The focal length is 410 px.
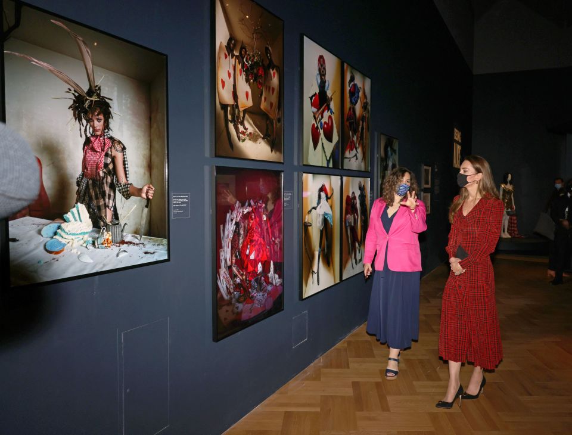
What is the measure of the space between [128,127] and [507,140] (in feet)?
41.9

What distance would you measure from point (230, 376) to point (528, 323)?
4398mm

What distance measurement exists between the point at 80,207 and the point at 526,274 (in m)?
9.31

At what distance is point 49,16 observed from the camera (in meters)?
1.61

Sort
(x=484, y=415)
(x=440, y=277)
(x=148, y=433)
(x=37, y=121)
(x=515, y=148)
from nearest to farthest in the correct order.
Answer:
(x=37, y=121) → (x=148, y=433) → (x=484, y=415) → (x=440, y=277) → (x=515, y=148)

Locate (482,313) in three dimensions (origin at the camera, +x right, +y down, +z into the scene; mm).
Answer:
(1424, 696, 2945)

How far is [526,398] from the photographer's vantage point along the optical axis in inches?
131

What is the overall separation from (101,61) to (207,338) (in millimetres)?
1689

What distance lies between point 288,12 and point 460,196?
2.01m

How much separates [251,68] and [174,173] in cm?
107

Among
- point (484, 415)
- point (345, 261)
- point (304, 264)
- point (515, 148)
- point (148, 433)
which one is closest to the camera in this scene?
point (148, 433)

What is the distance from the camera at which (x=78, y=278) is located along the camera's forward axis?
175 cm

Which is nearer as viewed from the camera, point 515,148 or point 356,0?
point 356,0

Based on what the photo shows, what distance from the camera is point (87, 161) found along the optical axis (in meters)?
1.77

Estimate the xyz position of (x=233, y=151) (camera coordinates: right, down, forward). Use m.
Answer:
(-0.35, -0.44, 2.69)

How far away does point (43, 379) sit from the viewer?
165cm

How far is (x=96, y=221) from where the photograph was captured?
1.82 meters

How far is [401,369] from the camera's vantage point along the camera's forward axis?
3906 mm

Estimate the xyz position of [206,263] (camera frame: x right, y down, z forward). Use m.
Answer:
(-0.50, 0.29, 2.56)

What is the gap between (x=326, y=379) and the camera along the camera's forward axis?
3635mm

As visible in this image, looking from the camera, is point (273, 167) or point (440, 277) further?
point (440, 277)

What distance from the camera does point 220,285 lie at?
8.73 feet
